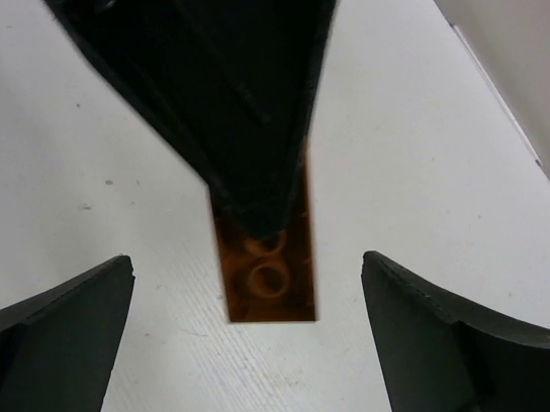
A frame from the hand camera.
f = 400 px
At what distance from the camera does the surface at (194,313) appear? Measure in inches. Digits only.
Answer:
12.4
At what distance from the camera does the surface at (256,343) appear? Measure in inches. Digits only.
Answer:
12.9
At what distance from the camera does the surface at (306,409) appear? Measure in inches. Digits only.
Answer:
12.9
